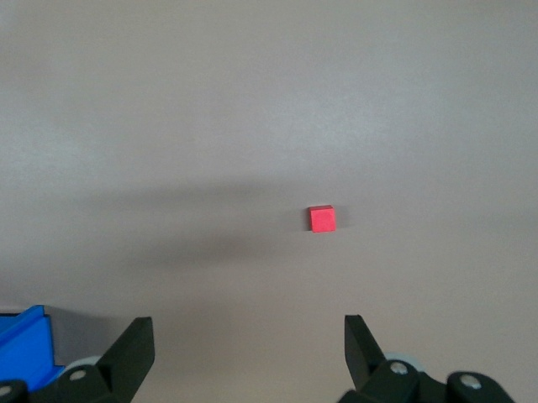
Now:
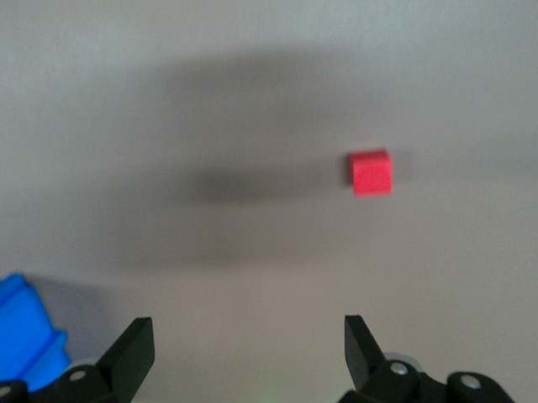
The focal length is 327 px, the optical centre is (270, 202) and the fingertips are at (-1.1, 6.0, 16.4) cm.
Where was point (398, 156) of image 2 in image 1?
[338, 208]
